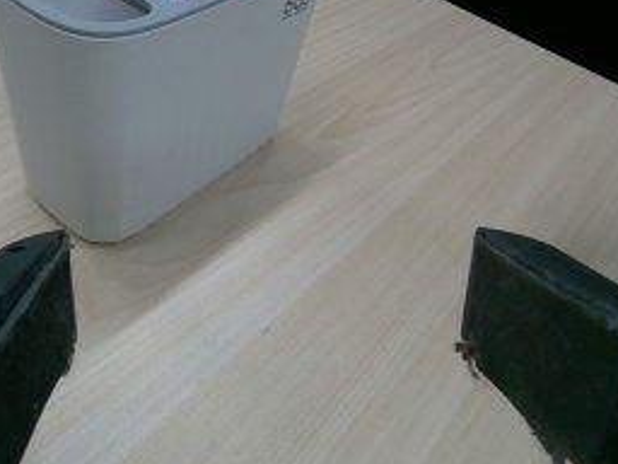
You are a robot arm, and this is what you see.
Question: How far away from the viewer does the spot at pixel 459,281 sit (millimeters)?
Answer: 282 millimeters.

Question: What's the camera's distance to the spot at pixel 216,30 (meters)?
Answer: 0.192 meters.

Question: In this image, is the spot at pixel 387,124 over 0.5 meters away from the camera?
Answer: No.

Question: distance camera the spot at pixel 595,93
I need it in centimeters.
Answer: 46.4 centimeters.

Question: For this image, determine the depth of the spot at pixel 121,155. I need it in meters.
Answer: 0.195 meters.

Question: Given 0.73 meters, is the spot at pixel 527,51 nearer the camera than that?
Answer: Yes.

